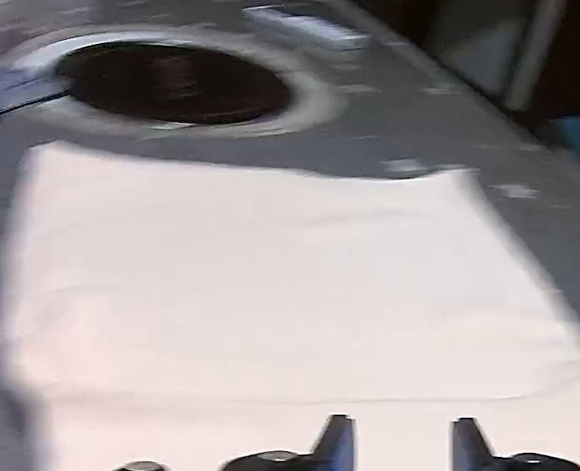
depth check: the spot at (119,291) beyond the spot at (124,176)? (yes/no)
No
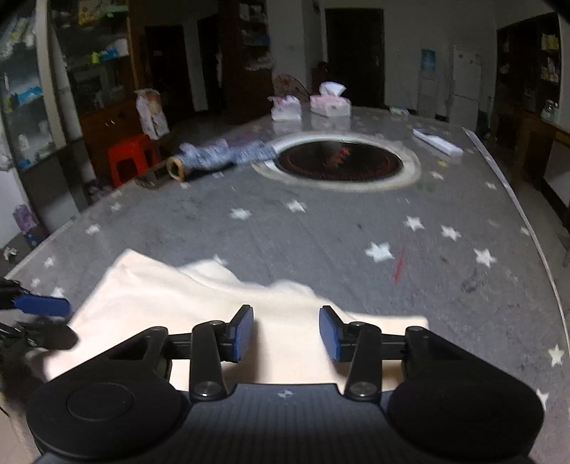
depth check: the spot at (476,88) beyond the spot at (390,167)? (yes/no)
Yes
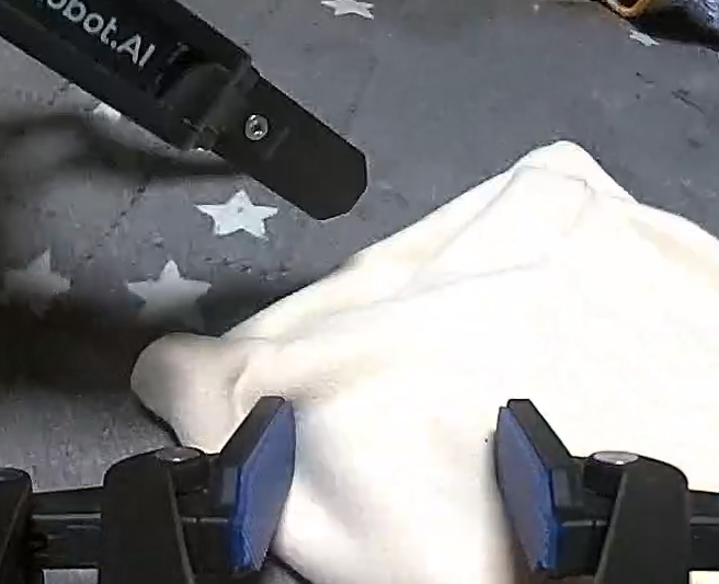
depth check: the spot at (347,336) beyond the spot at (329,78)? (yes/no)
No
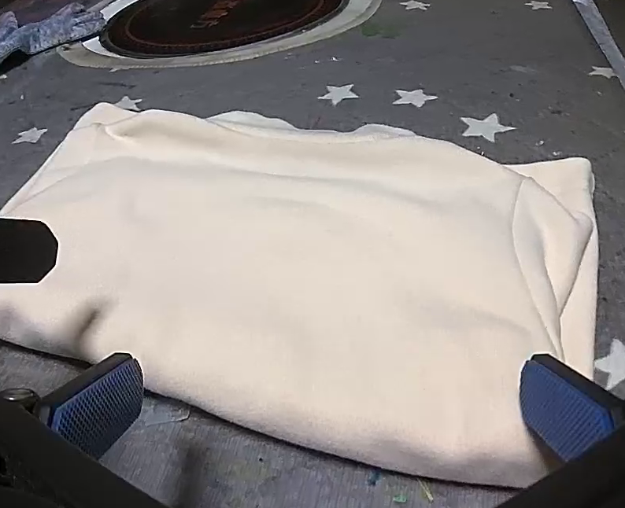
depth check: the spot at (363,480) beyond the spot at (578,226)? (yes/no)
No
